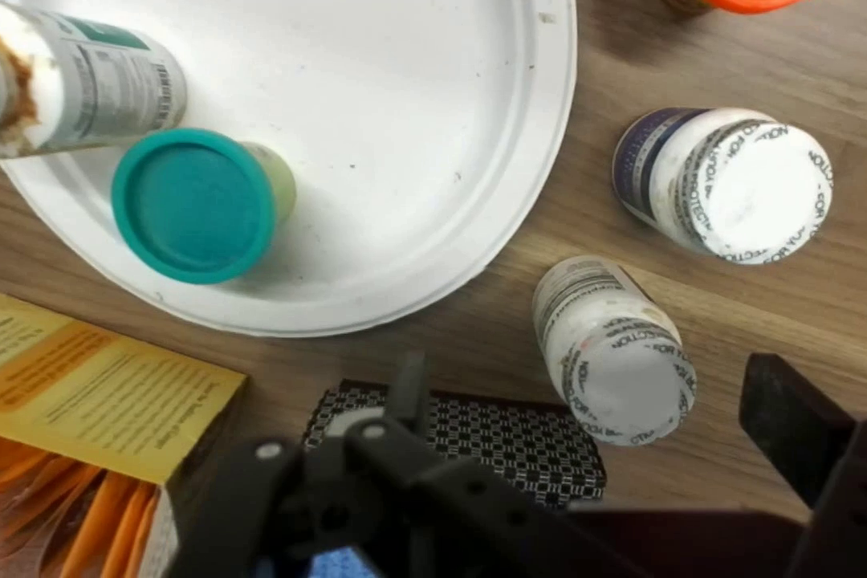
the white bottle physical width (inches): 1.7
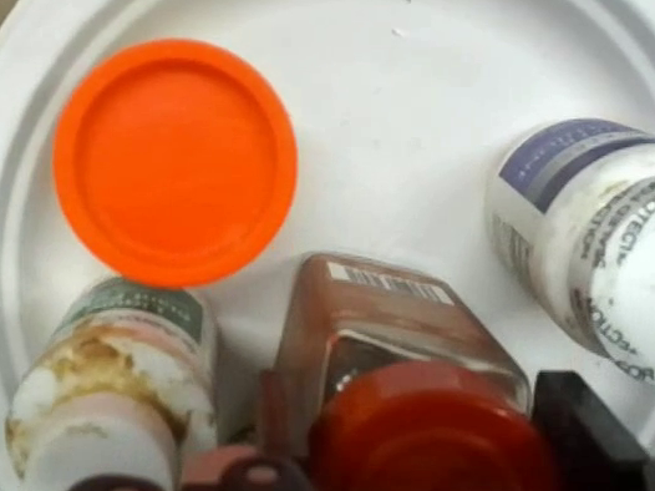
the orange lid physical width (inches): 2.0
